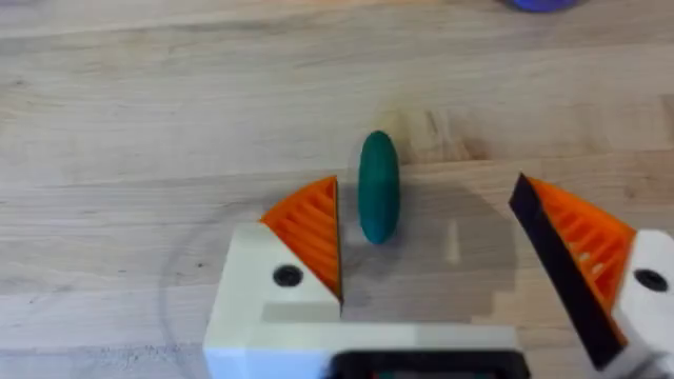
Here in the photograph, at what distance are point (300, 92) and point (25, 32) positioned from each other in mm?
237

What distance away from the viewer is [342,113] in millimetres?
319

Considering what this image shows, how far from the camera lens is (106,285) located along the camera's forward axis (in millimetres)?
340

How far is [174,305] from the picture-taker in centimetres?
34.0

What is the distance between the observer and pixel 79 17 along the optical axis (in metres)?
0.319

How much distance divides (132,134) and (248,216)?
0.123m

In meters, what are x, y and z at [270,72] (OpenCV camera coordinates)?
(-0.053, -0.100, 0.317)

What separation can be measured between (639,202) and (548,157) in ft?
0.286

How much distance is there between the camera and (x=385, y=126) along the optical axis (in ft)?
1.050

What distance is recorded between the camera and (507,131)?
318mm

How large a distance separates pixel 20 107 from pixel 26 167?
52 mm

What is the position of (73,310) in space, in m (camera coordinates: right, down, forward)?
(-0.233, 0.104, 0.343)

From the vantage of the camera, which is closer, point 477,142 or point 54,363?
point 477,142

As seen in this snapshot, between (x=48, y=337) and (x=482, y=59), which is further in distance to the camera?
(x=48, y=337)

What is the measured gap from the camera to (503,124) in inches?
12.51

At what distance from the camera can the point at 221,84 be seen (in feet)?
1.054

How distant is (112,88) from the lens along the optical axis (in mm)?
326

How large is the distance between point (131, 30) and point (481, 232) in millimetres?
341

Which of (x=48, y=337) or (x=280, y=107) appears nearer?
(x=280, y=107)

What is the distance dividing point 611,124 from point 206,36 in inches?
13.45

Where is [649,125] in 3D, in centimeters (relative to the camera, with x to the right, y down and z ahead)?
(26.0, -5.6, 31.6)
